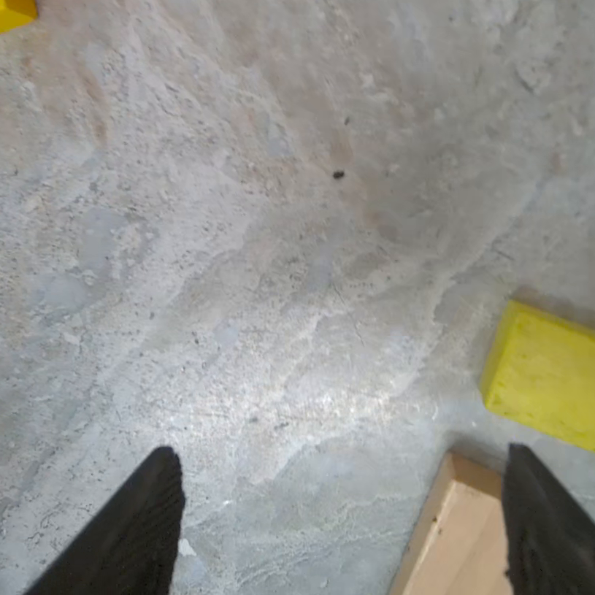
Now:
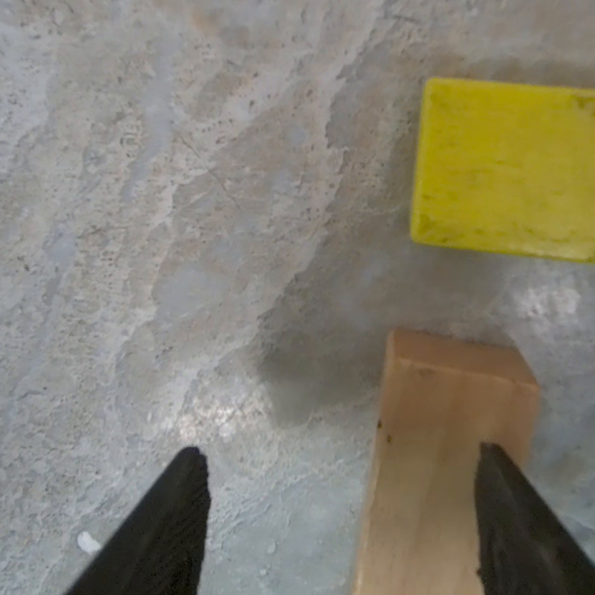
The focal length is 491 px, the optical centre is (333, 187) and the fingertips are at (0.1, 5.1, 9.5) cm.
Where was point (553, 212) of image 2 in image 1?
[578, 415]
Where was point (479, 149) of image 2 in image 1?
[541, 364]
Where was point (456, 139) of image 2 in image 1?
[528, 354]
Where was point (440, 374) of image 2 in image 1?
[482, 497]
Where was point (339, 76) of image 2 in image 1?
[452, 277]
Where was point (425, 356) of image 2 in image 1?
[473, 481]
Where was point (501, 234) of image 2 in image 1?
[543, 420]
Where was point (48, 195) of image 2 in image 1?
[227, 297]
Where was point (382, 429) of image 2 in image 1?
[436, 523]
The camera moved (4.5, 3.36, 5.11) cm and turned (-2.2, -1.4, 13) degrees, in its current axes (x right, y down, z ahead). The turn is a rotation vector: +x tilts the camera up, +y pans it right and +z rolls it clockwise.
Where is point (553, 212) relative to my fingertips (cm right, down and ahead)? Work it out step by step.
In image 1: (578, 415)
Lens distortion: small, but non-square pixels can throw off triangulation
Depth ≈ 9.0 cm
Right of the camera = (x − centre x) × depth ÷ focal length = (553 − 333) × 9.0 ÷ 491 = 4.0 cm
Down from the camera = (y − centre y) × depth ÷ focal length = (212 − 187) × 9.0 ÷ 491 = 0.5 cm
Offset = (right, down, depth) − fingertips = (4.0, 0.5, 9.0) − (0.1, 5.1, 9.5) = (3.9, -4.6, -0.5) cm
Would closing now pinch that exact spot? no
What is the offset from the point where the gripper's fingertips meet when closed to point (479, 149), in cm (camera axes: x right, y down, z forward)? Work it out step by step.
In image 1: (541, 364)
Lens distortion: small, but non-square pixels can throw off triangulation
Depth ≈ 9.0 cm
Right of the camera = (x − centre x) × depth ÷ focal length = (479 − 333) × 9.0 ÷ 491 = 2.7 cm
Down from the camera = (y − centre y) × depth ÷ focal length = (149 − 187) × 9.0 ÷ 491 = -0.7 cm
Offset = (right, down, depth) − fingertips = (2.7, -0.7, 9.0) − (0.1, 5.1, 9.5) = (2.6, -5.8, -0.5) cm
Would closing now pinch that exact spot? no
